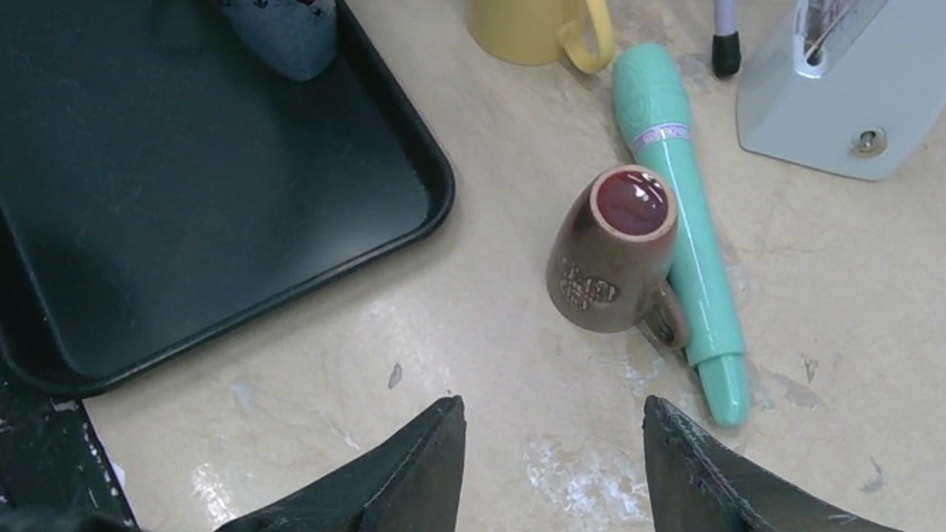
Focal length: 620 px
Q: I need the approach-axis distance from the fingertips to the black tray near (177,185). I need it in centimetres. A rough figure will do.
A: 23 cm.
Q: How far left or right of the fingertips is the yellow mug near (524,19), in centimetres? A rough figure will do.
A: Left by 2 cm.
Q: The black tray near (177,185), left or right of the fingertips, and how much, in centimetres? A rough figure will do.
A: Left by 22 cm.
Q: Find the distance between the brown mug near (611,253) and the camera. I need it in centimetres. A rough figure will do.
A: 29 cm.
Q: Relative to where the hand is now, is the teal pen near (650,90) left or right?
A: Right.
